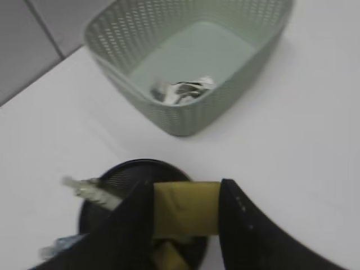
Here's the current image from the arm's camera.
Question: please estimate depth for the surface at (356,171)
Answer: 29.8 centimetres

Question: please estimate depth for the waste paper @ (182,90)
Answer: 28.3 centimetres

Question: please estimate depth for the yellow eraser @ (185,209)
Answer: 12.6 centimetres

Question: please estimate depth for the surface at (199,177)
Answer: 29.8 centimetres

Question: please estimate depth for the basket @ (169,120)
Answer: 26.5 centimetres

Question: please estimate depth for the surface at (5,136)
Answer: 32.7 centimetres

